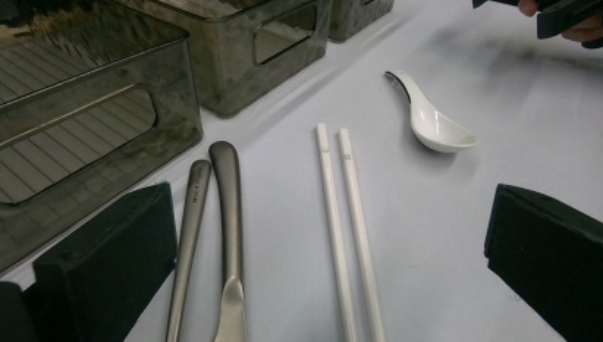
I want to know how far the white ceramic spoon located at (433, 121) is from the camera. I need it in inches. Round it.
10 inches.
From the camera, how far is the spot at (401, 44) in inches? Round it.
14 inches.
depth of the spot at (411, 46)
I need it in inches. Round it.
14 inches.
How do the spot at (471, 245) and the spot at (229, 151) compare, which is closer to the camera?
The spot at (471, 245).
